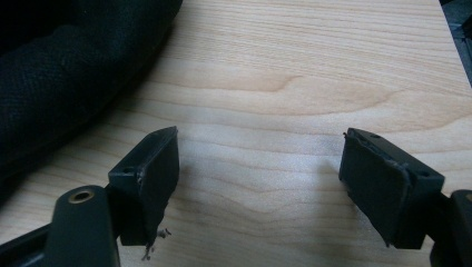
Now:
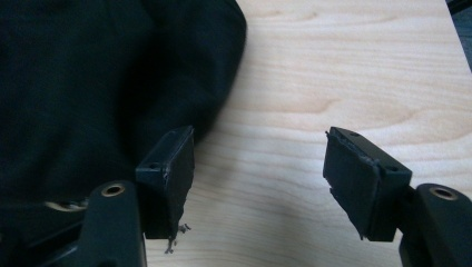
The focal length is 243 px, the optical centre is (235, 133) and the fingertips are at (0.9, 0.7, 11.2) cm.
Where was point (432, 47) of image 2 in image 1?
[413, 19]
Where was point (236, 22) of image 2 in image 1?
out of view
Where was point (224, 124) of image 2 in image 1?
[149, 103]
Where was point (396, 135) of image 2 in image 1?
[369, 121]
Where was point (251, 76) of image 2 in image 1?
[191, 44]
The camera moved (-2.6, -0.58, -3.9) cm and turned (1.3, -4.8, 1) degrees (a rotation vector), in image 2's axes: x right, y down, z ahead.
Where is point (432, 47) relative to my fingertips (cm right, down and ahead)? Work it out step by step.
In image 1: (413, 19)
Lens distortion: small
Without the rotation = (413, 19) rotated by (-1.3, 4.8, -1) degrees = (442, 15)
Parallax in y = 15 − 47 = -32 px
Pixels from centre = 15 − 133 = -118 px
Depth = (focal length × move down − pixels from centre × move ahead) / parallax = (243 × (-0.58) − (-118) × (-3.9)) / (-32) = (-140.94 − 460.2) / (-32) = -601.14 / (-32) = 18.8 cm
Right of the camera ≈ 15.4 cm
Down from the camera ≈ -6.7 cm
From the fingertips = (right, down, depth) − fingertips = (15.4, -6.7, 18.8) − (0.9, 0.7, 11.2) = (14.5, -7.4, 7.6) cm
Between the fingers? no
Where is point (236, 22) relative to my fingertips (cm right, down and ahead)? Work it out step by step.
In image 1: out of view, so can't triangulate
Depth by eye ≈ 19.2 cm
Right of the camera = (x − centre x) × depth / focal length = (236 − 235) × 19.2 / 243 = 0.1 cm
Down from the camera = (y − centre y) × depth / focal length = (22 − 133) × 19.2 / 243 = -8.8 cm
From the fingertips = (right, down, depth) − fingertips = (0.1, -8.8, 19.2) − (0.9, 0.7, 11.2) = (-0.8, -9.5, 8.0) cm
Between the fingers? no
